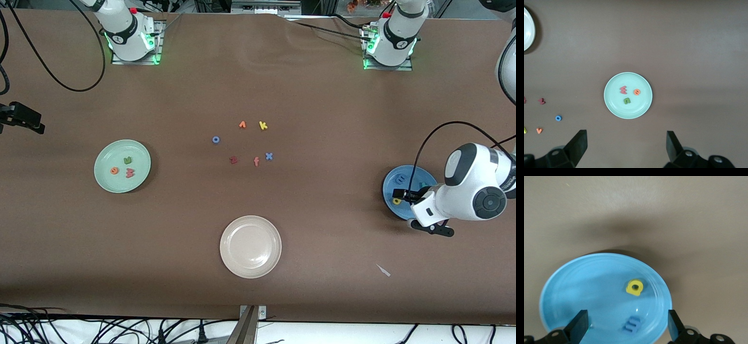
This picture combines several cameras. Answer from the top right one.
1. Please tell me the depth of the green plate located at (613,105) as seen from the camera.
23.0 inches
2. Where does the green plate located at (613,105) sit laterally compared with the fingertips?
Left by 3.4 inches
